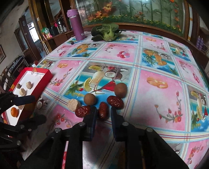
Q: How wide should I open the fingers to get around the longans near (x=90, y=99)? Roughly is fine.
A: I'd put it at 23mm.
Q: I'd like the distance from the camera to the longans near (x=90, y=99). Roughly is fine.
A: Somewhere near 127mm.
